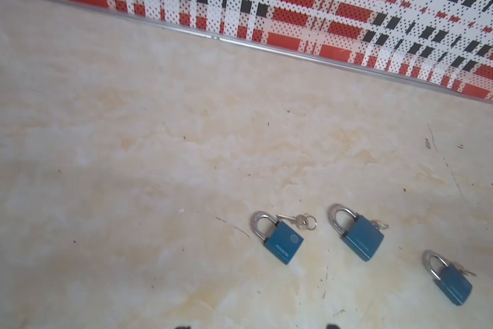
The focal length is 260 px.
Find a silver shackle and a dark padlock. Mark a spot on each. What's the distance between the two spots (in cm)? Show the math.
Silver shackle: at (259, 215), depth: about 32.1 cm
Dark padlock: at (282, 242), depth: about 30.3 cm
Difference in the image plane: about 3.9 cm
Depth difference = 32.1 - 30.3 = 1.8 cm
Distance = sqrt(difference in the image plane^2 + depth difference^2) = sqrt(3.9^2 + 1.8^2) = 4.3 cm
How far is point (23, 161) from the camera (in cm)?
29.1
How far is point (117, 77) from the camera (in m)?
0.376
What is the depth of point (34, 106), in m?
0.325
